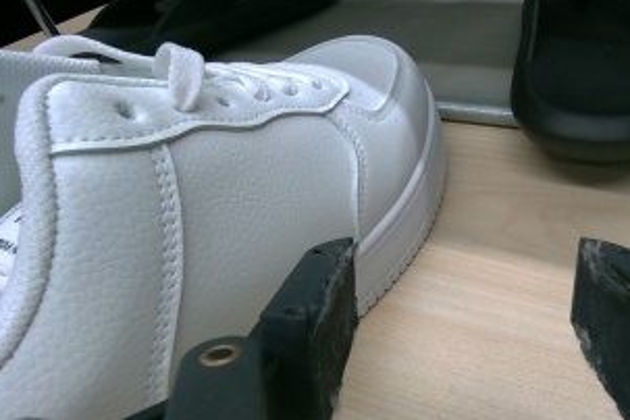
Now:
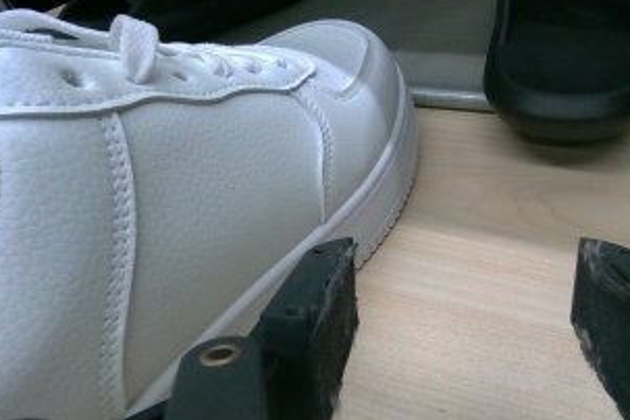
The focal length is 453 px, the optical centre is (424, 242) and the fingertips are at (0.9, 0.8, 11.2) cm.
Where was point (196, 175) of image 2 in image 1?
[239, 203]
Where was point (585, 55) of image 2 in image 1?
[614, 73]
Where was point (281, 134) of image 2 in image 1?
[318, 157]
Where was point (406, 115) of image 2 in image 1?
[435, 133]
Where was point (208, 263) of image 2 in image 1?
[249, 290]
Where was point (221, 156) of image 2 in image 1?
[262, 183]
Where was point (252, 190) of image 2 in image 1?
[291, 216]
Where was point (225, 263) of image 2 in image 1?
[264, 289]
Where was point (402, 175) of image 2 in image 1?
[431, 195]
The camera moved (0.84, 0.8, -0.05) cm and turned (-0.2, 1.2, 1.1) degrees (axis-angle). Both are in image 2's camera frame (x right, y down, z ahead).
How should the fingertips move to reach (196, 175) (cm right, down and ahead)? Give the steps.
Match in image 1: (239, 203)
Lens distortion: small
Corrected for the turn = (239, 203) rotated by (0.2, -1.2, -1.1) degrees = (227, 205)
Disparity in x = 227 - 196 = 31 px
Pixels from centre = 227 - 424 = -197 px
Depth = (focal length · move right - pixels from centre · move ahead) / disparity = (453 · 0.84 - (-197) · (-0.05)) / 31 = (380.52 - 9.85) / 31 = 370.67 / 31 = 12.0 cm
Right of the camera = (x - centre x) · depth / focal length = (196 - 424) · 12.0 / 453 = -6.0 cm
Down from the camera = (y - centre y) · depth / focal length = (175 - 242) · 12.0 / 453 = -1.8 cm
From the fingertips = (right, down, depth) - fingertips = (-6.0, -1.8, 12.0) - (0.9, 0.8, 11.2) = (-6.9, -2.6, 0.8) cm
Would closing now pinch that exact spot? no
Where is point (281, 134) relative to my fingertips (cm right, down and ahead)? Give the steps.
Match in image 1: (318, 157)
Lens distortion: small
Corrected for the turn = (318, 157) rotated by (0.2, -1.2, -1.1) degrees = (306, 157)
Disparity in x = 306 - 281 = 25 px
Pixels from centre = 306 - 424 = -118 px
Depth = (focal length · move right - pixels from centre · move ahead) / disparity = (453 · 0.84 - (-118) · (-0.05)) / 25 = (380.52 - 5.9) / 25 = 374.62 / 25 = 15.0 cm
Right of the camera = (x - centre x) · depth / focal length = (281 - 424) · 15.0 / 453 = -4.7 cm
Down from the camera = (y - centre y) · depth / focal length = (134 - 242) · 15.0 / 453 = -3.6 cm
From the fingertips = (right, down, depth) - fingertips = (-4.7, -3.6, 15.0) - (0.9, 0.8, 11.2) = (-5.6, -4.4, 3.8) cm
Would closing now pinch that exact spot? no
